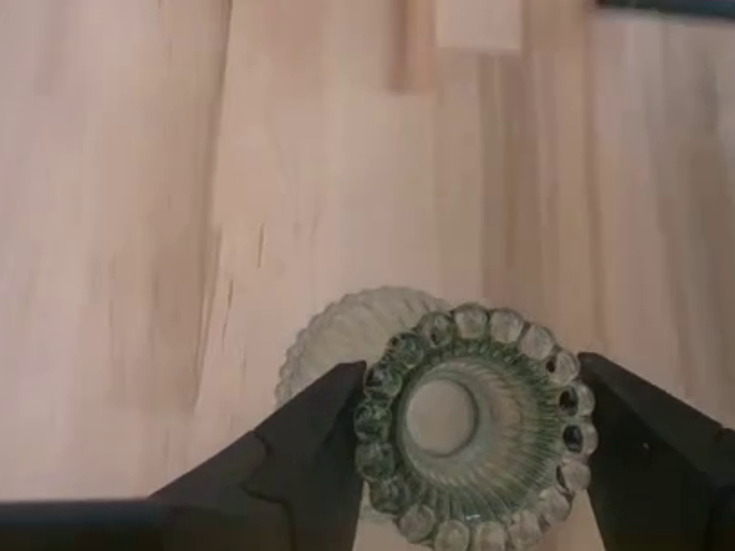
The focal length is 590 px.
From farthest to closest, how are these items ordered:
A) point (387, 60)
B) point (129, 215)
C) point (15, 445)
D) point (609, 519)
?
point (387, 60) → point (129, 215) → point (15, 445) → point (609, 519)

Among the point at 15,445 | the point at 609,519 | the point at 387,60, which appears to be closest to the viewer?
the point at 609,519

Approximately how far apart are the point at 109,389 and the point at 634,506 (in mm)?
200

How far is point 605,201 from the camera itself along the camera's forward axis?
0.256 m

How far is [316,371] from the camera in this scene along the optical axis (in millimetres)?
167

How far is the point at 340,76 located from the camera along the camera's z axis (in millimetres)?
263

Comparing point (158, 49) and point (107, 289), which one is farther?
point (158, 49)

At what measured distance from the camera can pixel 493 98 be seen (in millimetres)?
265

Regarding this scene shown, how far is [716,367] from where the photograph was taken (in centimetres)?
24.1

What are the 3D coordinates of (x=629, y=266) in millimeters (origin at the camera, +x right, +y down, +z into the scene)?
(115, -4, 249)

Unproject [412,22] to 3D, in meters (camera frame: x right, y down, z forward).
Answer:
(0.021, -0.118, 0.273)

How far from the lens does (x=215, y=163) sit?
25.0 centimetres

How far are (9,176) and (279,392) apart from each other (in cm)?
15.6

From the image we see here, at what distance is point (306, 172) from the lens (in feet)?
0.825

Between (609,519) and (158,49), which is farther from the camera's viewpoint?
(158,49)

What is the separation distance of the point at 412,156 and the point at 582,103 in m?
0.086

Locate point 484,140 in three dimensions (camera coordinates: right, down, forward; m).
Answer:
(0.053, -0.061, 0.260)

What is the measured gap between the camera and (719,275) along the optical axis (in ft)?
0.822

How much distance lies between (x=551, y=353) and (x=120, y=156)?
21.2 cm

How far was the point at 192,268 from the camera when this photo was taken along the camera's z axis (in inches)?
9.41

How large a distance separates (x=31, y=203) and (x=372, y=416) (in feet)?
0.683

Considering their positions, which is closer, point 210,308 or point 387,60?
point 210,308

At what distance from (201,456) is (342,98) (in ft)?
0.519
